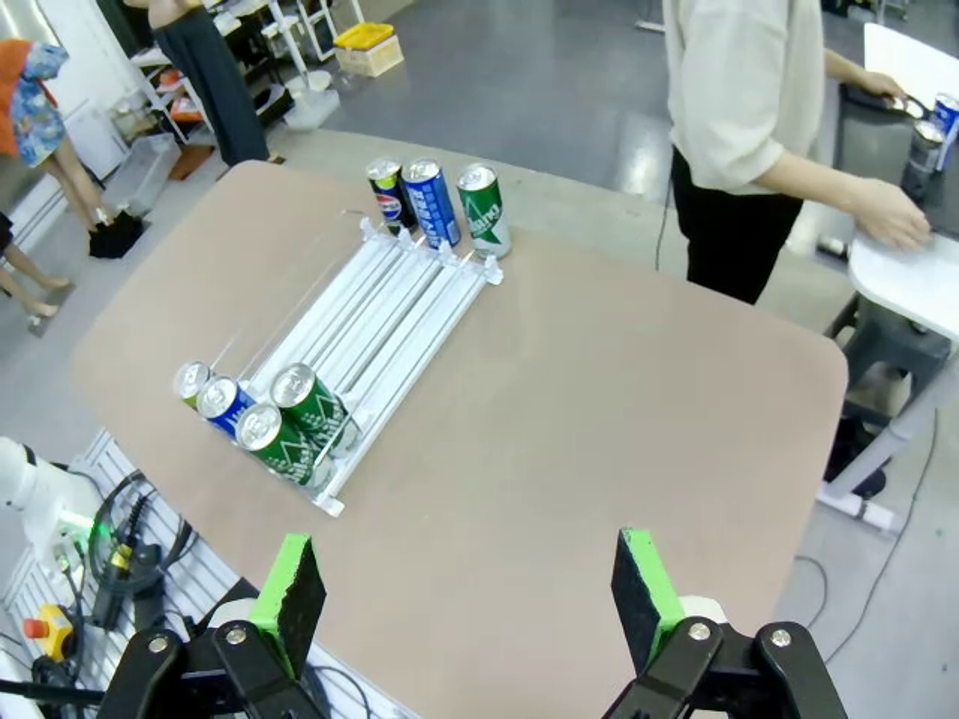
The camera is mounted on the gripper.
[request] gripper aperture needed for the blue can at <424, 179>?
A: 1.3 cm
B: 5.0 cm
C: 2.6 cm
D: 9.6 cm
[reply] B
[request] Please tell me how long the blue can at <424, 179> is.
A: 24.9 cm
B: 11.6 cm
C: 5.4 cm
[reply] B
